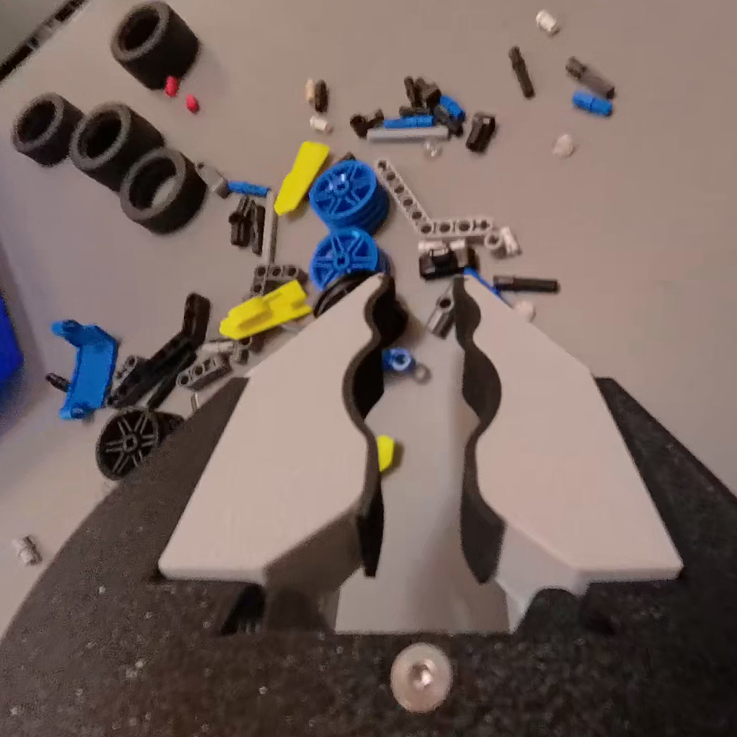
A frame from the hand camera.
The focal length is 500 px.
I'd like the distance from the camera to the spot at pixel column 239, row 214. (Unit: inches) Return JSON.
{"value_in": 9.5}
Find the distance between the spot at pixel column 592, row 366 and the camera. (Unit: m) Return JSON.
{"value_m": 0.166}
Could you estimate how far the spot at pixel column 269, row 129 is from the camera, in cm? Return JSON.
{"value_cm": 25.7}
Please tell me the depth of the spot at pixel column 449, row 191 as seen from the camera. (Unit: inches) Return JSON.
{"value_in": 8.1}
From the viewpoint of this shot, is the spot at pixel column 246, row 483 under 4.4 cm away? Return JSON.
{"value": false}
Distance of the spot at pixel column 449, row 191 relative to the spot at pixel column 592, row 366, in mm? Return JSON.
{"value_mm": 95}
